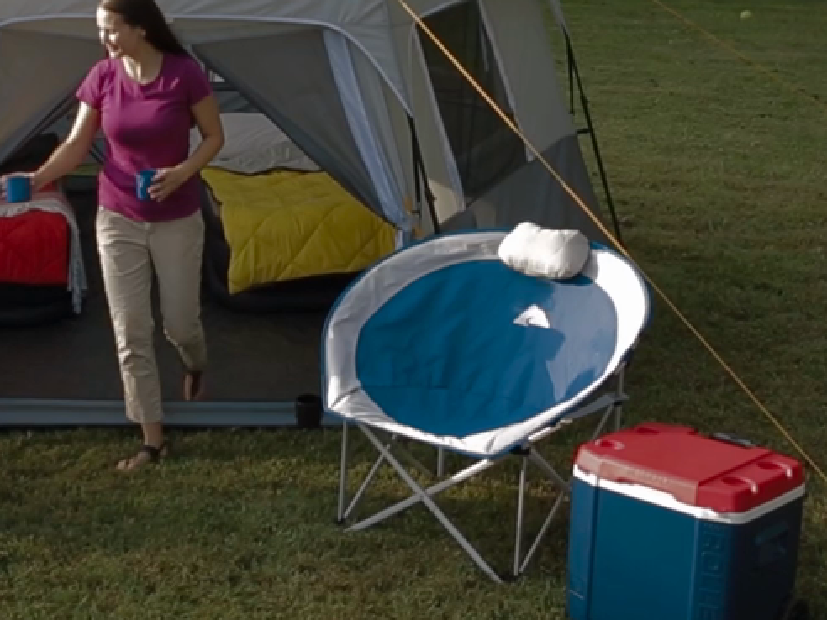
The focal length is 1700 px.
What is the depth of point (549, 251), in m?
4.438
